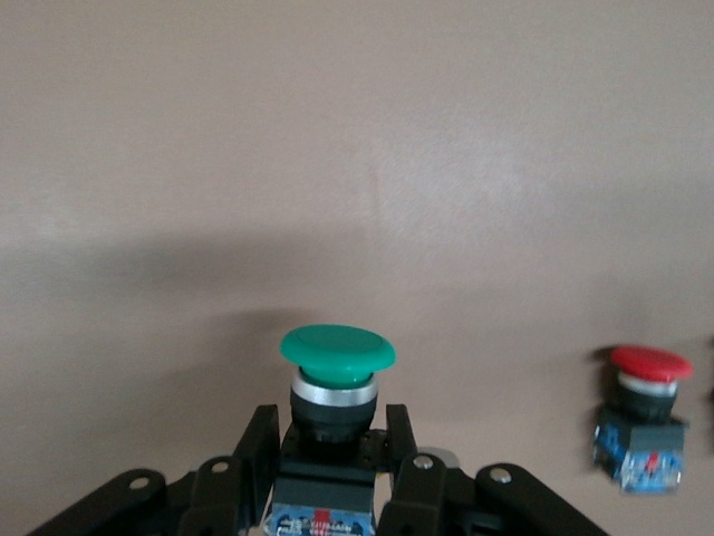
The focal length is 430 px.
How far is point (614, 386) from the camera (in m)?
0.26
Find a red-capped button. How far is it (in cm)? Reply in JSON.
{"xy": [645, 363], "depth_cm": 23.5}
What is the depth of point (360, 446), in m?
0.15
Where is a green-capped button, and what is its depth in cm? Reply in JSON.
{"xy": [338, 356], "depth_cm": 14.1}
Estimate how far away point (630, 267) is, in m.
0.25
